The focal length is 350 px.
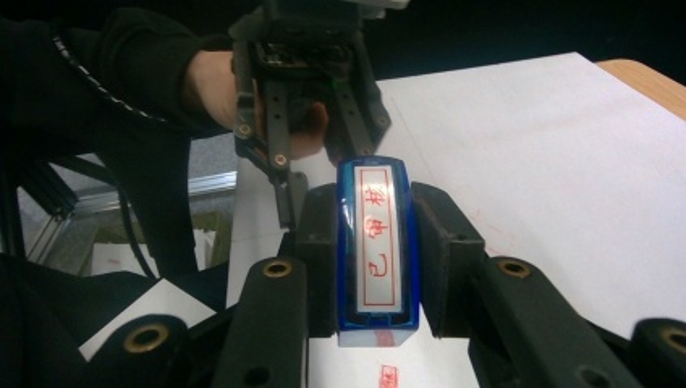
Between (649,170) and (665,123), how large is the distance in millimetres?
96

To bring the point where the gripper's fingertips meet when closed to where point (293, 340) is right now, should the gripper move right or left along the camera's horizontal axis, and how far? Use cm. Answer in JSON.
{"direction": "left", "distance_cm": 1.6}

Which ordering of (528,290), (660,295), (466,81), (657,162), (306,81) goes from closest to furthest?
(528,290)
(306,81)
(660,295)
(657,162)
(466,81)

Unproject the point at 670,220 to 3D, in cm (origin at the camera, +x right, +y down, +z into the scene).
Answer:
(27.8, 2.2, 29.5)

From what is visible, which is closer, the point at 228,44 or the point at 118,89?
the point at 228,44

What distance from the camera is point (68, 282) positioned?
12.25 inches

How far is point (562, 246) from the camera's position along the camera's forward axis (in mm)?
284

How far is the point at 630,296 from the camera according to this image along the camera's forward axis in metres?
0.25

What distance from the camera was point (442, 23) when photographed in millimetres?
619

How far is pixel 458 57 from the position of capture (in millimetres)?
678

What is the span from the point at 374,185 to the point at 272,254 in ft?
0.74

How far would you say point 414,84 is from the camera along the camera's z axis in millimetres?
482

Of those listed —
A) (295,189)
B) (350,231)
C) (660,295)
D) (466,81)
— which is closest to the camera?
(350,231)

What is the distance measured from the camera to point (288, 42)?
0.569 feet

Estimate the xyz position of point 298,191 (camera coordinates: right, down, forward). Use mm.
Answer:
(-20, -1, 162)

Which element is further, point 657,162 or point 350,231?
point 657,162

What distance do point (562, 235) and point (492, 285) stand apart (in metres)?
0.28

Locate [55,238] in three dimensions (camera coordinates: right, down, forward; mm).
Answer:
(-1057, 162, 1288)

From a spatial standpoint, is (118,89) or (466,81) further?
(466,81)

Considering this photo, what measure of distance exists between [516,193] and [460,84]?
8.06 inches

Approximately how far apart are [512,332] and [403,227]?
0.04 meters

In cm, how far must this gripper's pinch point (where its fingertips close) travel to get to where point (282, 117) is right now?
8.7

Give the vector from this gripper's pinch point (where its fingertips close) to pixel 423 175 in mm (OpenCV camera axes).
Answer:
(74, -28, 243)

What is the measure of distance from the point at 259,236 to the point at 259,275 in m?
0.26

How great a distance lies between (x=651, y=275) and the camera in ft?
0.85

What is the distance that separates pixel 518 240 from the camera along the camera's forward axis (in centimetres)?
29.2

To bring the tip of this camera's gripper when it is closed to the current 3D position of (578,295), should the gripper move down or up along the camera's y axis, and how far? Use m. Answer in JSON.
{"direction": "down", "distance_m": 0.065}
